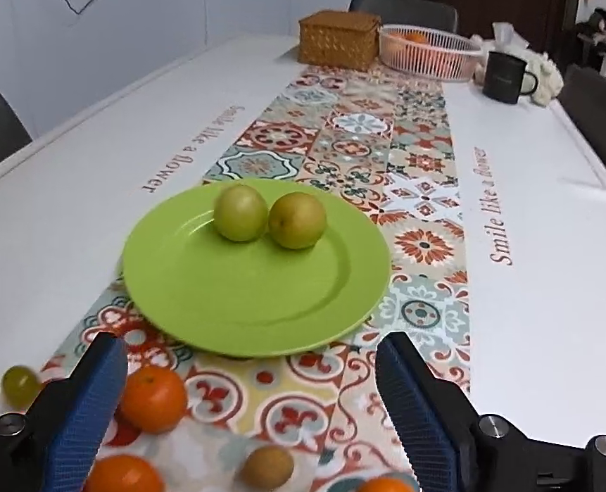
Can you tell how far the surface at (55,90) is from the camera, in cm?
108.3 centimeters
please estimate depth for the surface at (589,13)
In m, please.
1.601 meters
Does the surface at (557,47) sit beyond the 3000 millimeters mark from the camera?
no
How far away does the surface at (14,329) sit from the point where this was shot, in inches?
11.0 inches
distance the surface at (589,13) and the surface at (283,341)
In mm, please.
2325 millimeters
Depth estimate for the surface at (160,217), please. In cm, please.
37.5 centimeters
